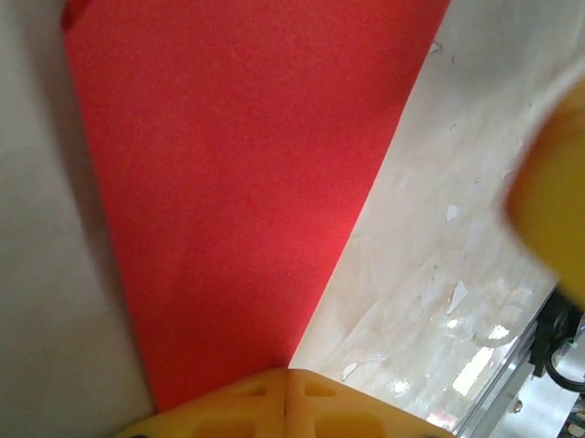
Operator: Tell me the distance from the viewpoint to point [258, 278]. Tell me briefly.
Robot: The distance between the lens and point [258, 278] is 7 centimetres.
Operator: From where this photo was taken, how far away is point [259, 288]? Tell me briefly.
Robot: The camera sees point [259, 288] at a depth of 7 centimetres.
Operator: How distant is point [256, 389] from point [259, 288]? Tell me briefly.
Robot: Point [259, 288] and point [256, 389] are 2 centimetres apart.
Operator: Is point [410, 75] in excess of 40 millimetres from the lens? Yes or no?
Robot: yes
